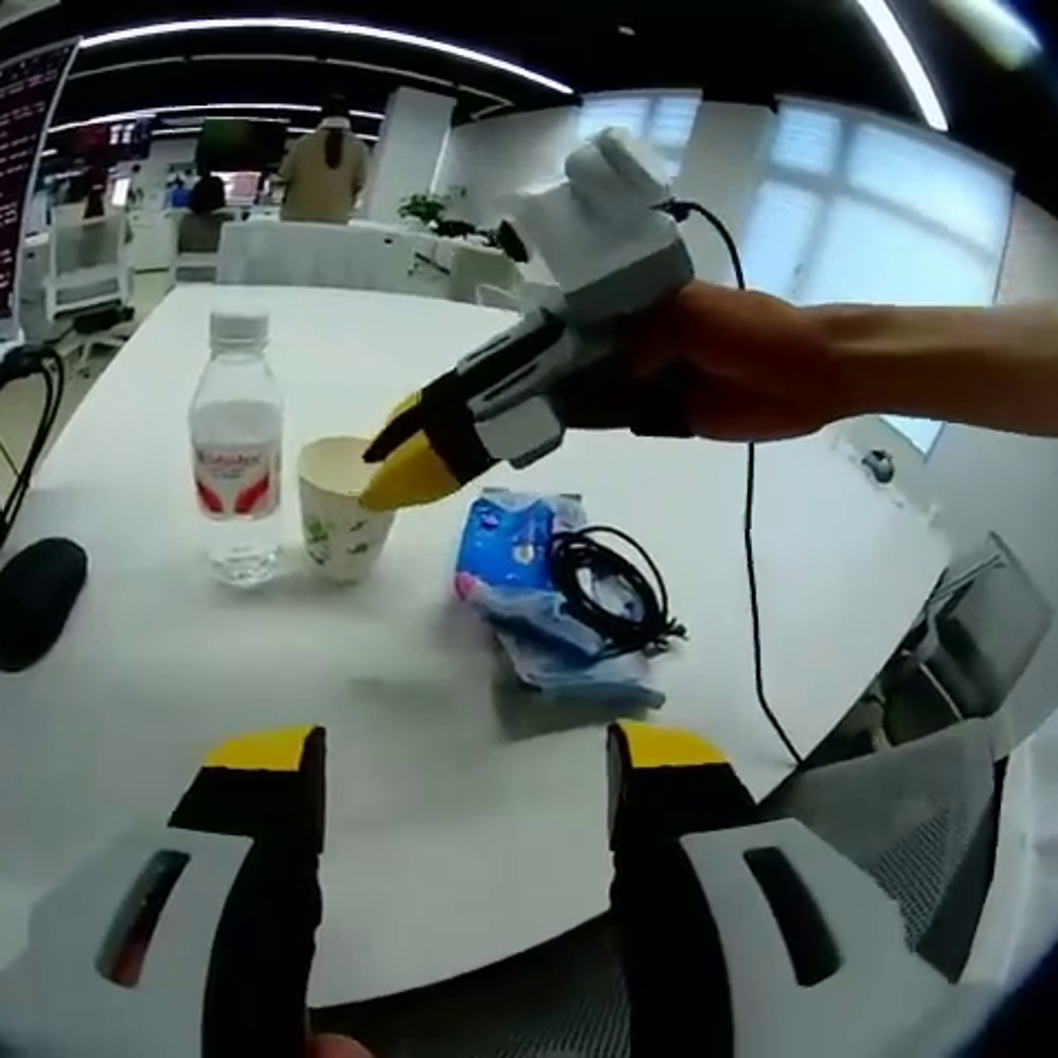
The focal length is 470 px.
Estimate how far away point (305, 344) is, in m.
0.64
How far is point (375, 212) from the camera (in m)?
4.60
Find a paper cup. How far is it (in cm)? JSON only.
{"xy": [344, 534], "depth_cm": 27.4}
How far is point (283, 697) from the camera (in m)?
0.23
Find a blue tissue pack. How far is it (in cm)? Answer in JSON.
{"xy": [554, 651], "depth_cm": 28.8}
